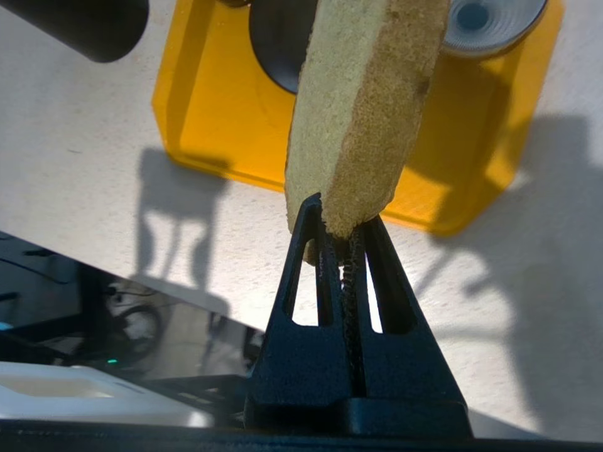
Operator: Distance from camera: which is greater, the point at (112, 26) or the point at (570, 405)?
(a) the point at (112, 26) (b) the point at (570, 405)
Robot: a
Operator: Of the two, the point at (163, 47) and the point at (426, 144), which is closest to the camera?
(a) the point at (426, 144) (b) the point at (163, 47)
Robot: a
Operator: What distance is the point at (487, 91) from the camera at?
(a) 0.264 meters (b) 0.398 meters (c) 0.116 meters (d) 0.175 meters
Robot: b
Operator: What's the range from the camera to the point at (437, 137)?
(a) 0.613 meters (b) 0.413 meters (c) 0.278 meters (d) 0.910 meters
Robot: b
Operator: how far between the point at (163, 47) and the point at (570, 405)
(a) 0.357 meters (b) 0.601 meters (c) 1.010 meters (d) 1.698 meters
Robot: b
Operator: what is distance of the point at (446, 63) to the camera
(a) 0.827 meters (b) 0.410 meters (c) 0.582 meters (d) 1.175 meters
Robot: b
